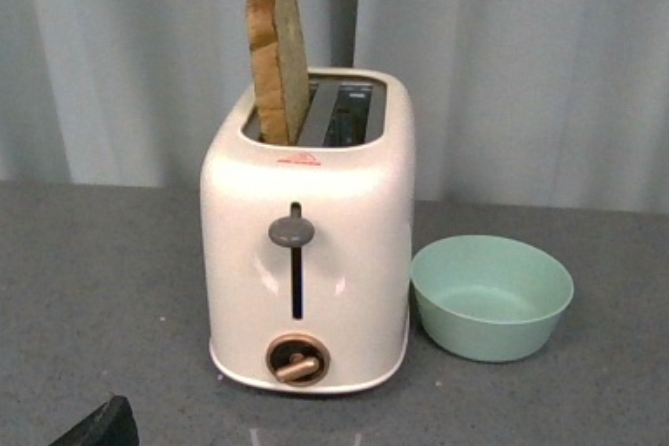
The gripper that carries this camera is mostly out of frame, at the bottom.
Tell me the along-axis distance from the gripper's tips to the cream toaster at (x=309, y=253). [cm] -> It's 26.6 cm.
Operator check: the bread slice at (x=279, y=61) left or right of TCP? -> The bread slice at (x=279, y=61)? left.
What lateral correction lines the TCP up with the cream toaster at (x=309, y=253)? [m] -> It's 0.028 m left.
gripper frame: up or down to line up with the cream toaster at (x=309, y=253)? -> Move the gripper down.
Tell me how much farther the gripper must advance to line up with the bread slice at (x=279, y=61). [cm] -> The bread slice at (x=279, y=61) is 36.0 cm ahead.
